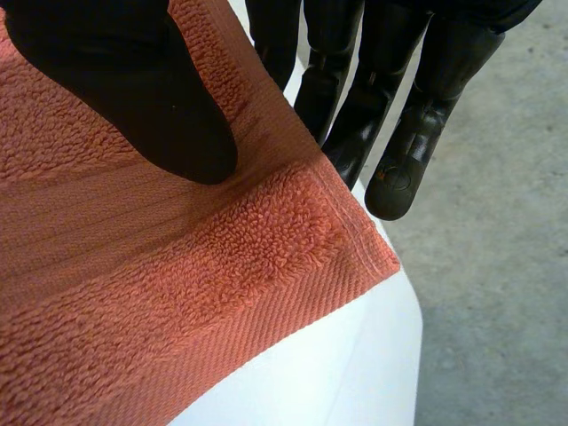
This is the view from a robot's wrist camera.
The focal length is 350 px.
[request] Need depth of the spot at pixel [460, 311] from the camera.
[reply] 0.546 m
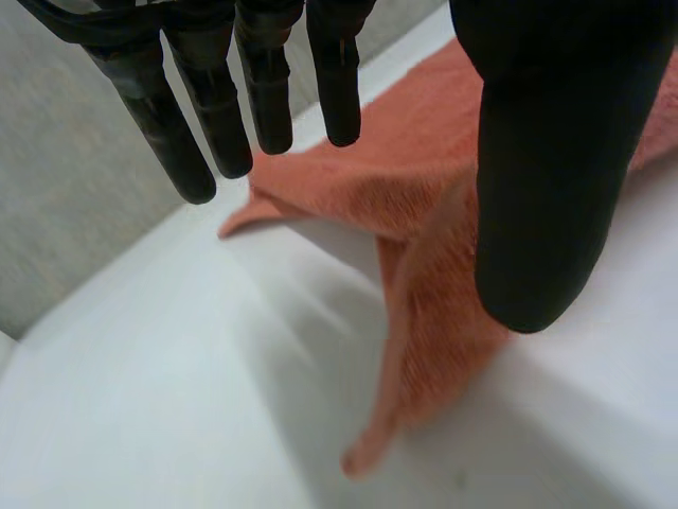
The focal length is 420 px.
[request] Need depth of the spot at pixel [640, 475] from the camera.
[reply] 0.118 m
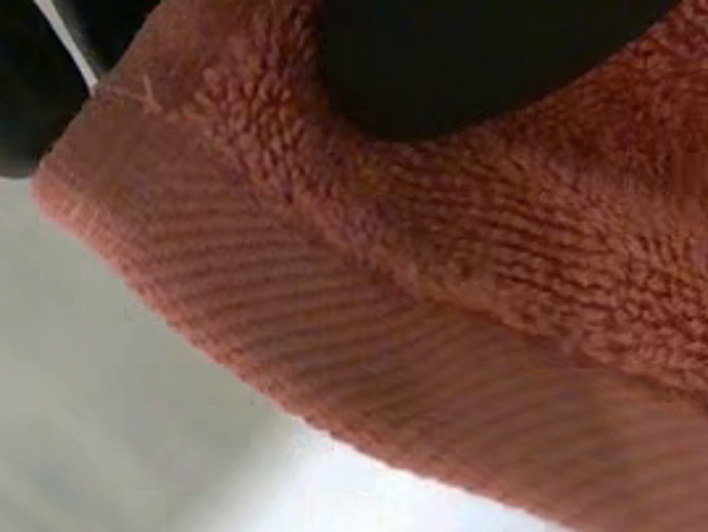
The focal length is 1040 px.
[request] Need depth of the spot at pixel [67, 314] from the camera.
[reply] 0.559 m
